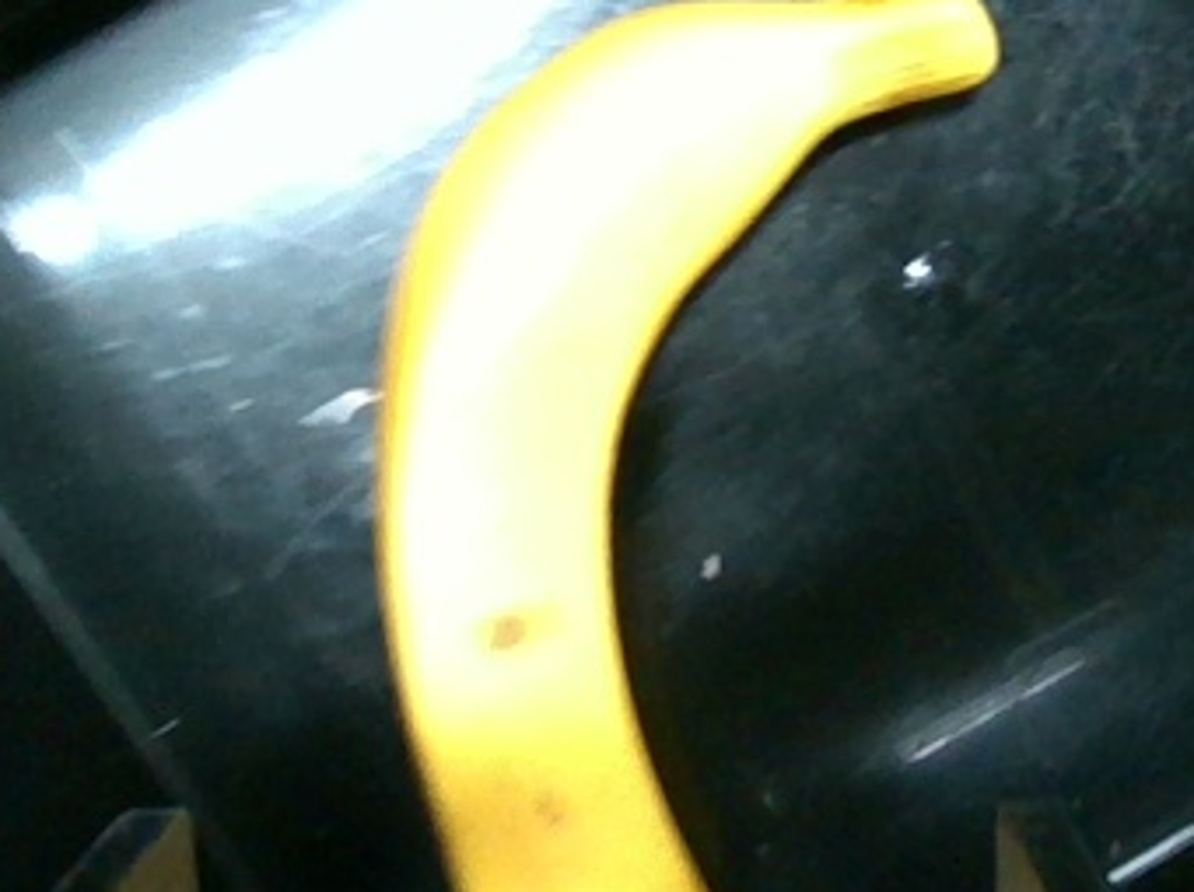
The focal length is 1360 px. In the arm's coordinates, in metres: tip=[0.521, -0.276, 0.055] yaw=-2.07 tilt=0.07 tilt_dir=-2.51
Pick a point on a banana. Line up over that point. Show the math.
Banana: at (614, 176)
Where the gripper would land: (604, 747)
Error right in the picture ≈ 0.004 m
Error up in the picture ≈ 0.078 m
Picture right, in the arm's axes = (cos(yaw), sin(yaw)) = (cos(-2.07), sin(-2.07)) = (-0.479, -0.878)
Picture up, in the arm's axes = (-sin(yaw), cos(yaw)) = (0.878, -0.479)
Move = error right · picture right + error up · picture up = 0.004 · (-0.479, -0.878) + 0.078 · (0.878, -0.479) = (0.067, -0.041) m
Goal = tip + move = (0.521, -0.276) + (0.067, -0.041) = (0.588, -0.317) m
Length of the move = √(0.067² + (-0.041)²) = 0.079 m
Lined up already (within 0.02 m)? 0.079 ≥ 0.02, so no
